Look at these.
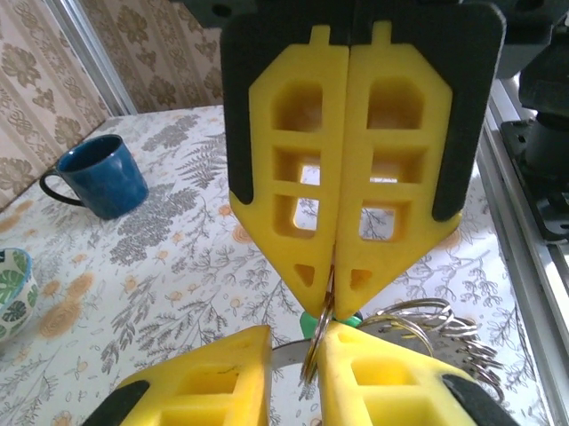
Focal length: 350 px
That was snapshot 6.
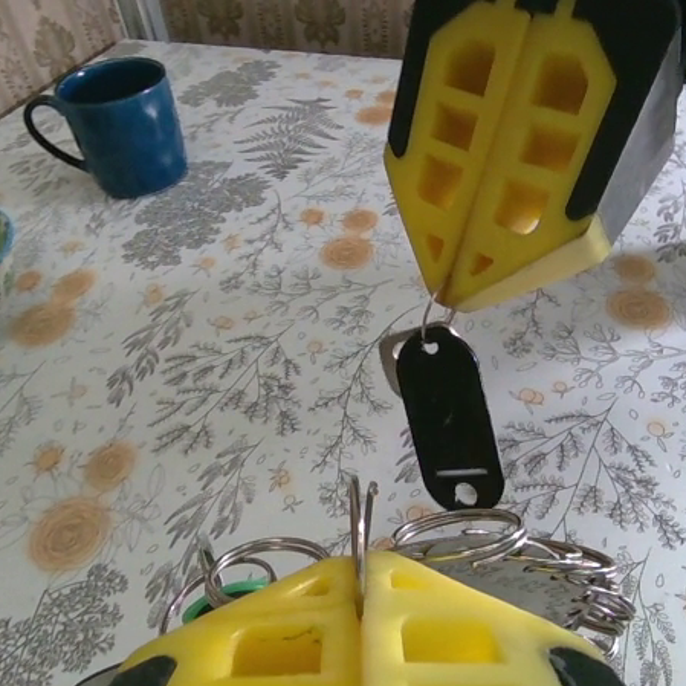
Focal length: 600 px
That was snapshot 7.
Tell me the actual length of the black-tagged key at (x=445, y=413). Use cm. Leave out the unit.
4.8
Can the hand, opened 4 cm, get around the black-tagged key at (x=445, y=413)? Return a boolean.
true
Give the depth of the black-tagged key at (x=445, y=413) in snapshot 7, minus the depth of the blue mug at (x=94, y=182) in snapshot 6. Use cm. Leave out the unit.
-28.0
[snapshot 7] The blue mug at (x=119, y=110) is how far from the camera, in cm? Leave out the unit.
44.8
